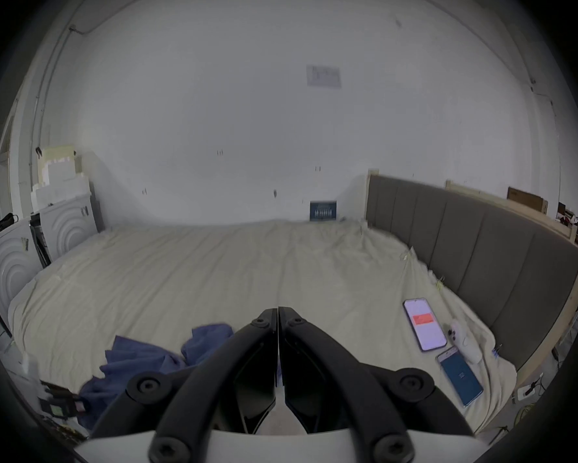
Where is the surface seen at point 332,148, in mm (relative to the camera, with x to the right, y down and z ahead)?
(273, -516, 1061)

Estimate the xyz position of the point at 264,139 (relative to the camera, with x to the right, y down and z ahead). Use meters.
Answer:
(-0.144, -0.555, 1.022)

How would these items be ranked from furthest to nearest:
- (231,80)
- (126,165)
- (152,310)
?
(126,165) > (231,80) > (152,310)

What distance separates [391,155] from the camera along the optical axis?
1085mm

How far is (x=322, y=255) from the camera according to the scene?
2.309 ft

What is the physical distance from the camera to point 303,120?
3.267 feet

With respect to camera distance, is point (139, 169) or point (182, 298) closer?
point (182, 298)

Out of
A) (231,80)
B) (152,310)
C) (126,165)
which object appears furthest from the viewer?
(126,165)

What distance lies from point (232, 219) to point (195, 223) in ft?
0.893

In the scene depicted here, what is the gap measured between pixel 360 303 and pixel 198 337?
41.1cm

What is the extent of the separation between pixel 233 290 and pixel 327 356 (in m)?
0.504

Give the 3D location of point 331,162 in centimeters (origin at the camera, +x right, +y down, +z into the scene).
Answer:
(26.8, -43.2, 109.2)

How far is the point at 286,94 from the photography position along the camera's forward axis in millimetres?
930

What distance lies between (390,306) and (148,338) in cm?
61.3

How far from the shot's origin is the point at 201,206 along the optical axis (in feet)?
3.718

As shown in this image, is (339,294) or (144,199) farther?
(144,199)

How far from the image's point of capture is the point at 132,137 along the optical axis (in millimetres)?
913

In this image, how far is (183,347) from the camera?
0.312m

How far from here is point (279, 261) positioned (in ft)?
2.188

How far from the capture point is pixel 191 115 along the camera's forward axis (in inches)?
36.40

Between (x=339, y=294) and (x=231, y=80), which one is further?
(x=231, y=80)

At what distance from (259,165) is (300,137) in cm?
30.8

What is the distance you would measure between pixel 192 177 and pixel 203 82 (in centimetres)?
65.5
